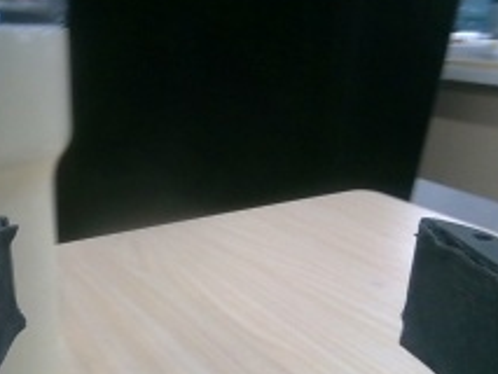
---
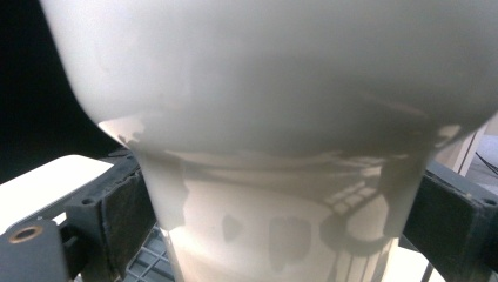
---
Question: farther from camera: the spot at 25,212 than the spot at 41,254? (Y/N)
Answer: Y

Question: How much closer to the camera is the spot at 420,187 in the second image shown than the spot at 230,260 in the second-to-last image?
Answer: 15.3 inches

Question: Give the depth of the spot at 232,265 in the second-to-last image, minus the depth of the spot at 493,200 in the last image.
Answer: 15.4 inches

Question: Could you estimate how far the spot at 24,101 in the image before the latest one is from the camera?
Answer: 7.3 inches

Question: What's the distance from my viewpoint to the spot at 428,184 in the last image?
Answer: 2.9 inches

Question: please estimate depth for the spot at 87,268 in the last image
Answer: 2.6 inches

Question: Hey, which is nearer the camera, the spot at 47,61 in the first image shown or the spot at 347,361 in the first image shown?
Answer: the spot at 47,61 in the first image shown

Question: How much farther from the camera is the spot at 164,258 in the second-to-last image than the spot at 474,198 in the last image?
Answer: 15.4 inches

